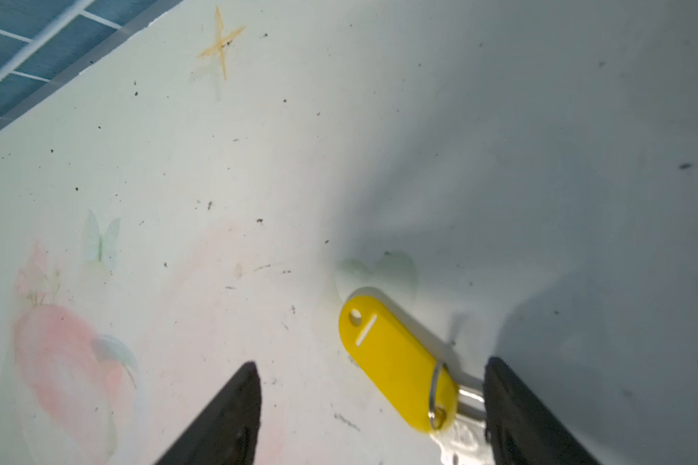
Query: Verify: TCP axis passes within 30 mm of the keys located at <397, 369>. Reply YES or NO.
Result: YES
